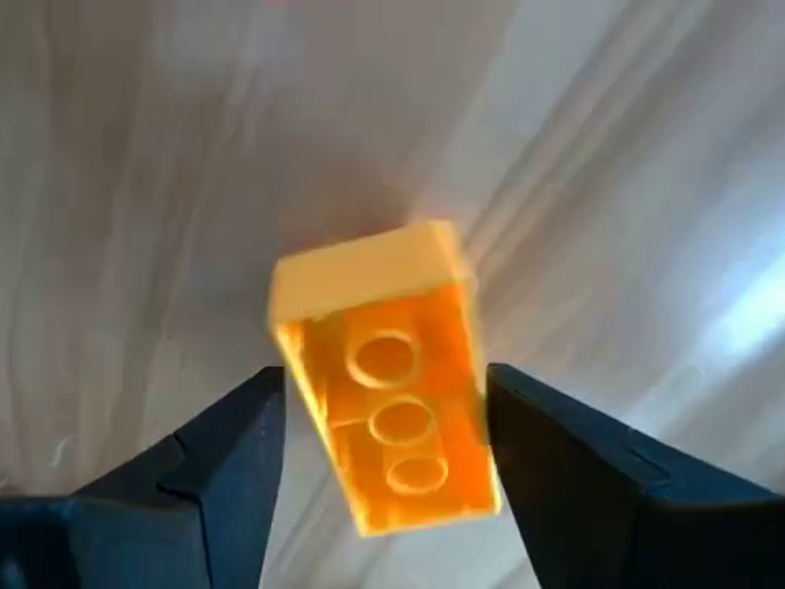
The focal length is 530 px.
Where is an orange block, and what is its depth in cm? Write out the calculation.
Location: (390, 401)
Endpoints: (301, 396), (483, 364)
Size in the image = √((483 - 301)² + (396 - 364)²) = 185 px
Actual size ≈ 3.3 cm
Distance = focal length × actual size / size in the image = 530 × 3.3 / 185 = 9.5 cm
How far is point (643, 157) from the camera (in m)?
0.096
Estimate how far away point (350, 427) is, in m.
0.102
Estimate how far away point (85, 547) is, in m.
0.038
